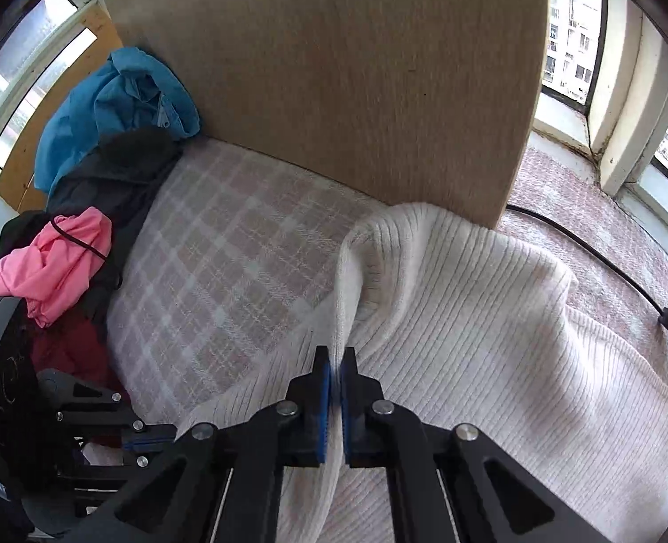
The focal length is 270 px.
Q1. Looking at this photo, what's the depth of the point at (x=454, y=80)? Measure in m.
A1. 0.076

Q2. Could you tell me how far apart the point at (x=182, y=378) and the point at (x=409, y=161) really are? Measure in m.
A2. 0.207

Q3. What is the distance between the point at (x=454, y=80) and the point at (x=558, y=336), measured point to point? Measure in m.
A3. 0.118

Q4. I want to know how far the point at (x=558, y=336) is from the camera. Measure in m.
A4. 0.092

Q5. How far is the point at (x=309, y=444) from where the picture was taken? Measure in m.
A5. 0.065

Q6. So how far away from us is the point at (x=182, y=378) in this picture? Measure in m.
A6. 0.170

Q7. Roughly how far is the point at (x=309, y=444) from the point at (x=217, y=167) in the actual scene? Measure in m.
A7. 0.273

